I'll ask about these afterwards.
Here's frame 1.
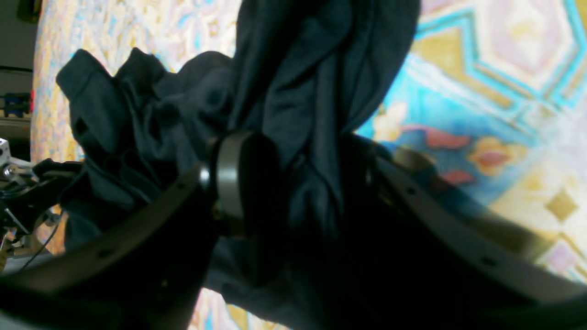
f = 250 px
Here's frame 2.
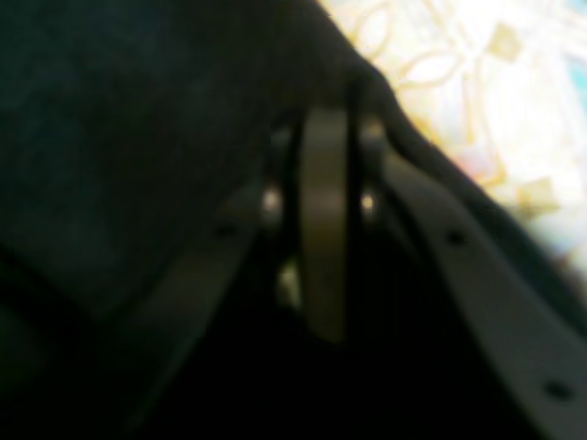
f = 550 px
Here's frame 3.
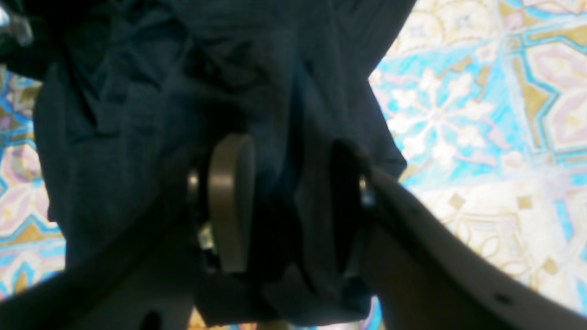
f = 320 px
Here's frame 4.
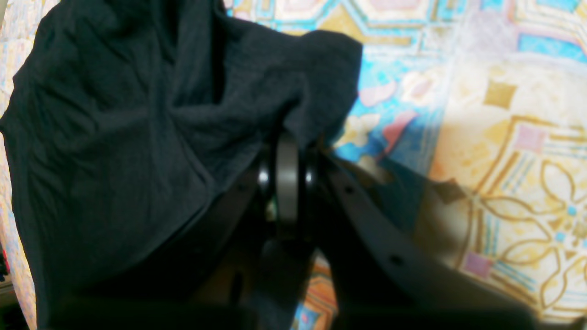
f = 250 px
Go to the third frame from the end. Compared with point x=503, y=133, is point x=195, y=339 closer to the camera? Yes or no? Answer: Yes.
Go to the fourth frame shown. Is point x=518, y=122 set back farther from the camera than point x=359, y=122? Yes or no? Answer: No.
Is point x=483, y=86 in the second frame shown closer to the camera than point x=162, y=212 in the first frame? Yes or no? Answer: No.
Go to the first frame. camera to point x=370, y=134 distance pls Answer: 10.1 cm.
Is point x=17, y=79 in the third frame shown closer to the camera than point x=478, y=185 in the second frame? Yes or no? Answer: No.
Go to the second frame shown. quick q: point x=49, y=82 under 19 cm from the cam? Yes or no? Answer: Yes.
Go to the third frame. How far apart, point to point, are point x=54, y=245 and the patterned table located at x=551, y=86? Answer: 31.3 cm.
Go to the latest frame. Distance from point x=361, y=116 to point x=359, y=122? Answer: 0.2 cm.
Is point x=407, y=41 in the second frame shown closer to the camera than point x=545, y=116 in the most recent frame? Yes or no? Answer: No.
